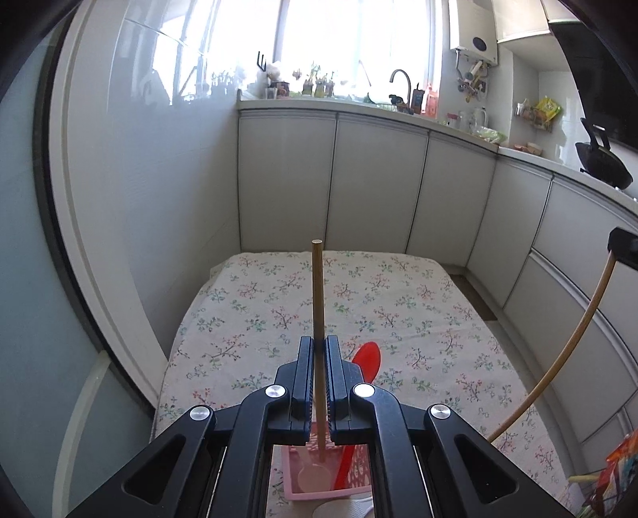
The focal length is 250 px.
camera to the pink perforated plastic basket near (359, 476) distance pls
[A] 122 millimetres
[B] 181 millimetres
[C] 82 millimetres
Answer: B
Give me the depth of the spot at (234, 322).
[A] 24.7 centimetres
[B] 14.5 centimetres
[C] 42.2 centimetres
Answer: C
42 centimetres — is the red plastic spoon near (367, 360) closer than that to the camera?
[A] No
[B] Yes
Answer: B
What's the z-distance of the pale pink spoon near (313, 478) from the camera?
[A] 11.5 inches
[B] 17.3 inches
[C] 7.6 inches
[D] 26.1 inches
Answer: C
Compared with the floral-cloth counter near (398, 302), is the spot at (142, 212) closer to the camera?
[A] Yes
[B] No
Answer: A
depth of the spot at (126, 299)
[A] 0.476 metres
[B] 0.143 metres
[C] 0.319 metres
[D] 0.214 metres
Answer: D
